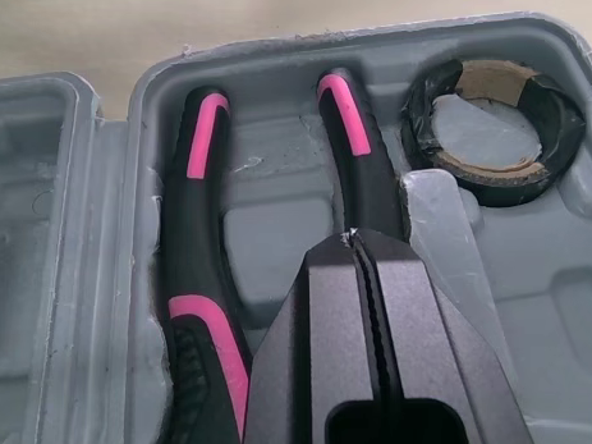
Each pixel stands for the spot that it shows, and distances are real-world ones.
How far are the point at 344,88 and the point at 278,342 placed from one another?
8.2cm

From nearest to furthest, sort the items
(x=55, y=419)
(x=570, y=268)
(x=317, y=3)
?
(x=55, y=419) → (x=570, y=268) → (x=317, y=3)

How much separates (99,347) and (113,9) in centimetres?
13.6

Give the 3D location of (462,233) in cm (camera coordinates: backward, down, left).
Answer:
(-11.5, 0.3, -3.8)

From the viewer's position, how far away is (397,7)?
0.175 m

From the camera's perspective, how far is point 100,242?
115 millimetres

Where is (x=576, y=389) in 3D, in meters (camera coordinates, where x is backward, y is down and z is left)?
(-0.105, 0.035, -0.059)

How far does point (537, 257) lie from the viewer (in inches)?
4.71

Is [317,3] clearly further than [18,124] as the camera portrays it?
Yes

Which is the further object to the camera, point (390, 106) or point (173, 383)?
point (390, 106)

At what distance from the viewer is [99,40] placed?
0.578ft

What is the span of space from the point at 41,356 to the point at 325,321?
6.6 cm

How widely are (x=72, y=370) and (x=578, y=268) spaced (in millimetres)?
114

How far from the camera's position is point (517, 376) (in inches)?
4.21

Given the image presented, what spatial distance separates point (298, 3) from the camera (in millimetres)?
179

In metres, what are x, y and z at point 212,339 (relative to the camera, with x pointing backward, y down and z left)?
(-0.103, 0.024, 0.017)

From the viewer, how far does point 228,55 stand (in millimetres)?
135

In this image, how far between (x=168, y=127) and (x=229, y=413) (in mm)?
76

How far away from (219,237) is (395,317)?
0.225 ft

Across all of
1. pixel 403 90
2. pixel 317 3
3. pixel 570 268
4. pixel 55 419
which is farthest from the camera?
pixel 317 3

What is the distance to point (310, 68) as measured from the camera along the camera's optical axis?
0.137 meters

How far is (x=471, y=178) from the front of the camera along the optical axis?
123 millimetres

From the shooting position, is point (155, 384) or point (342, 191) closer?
point (155, 384)
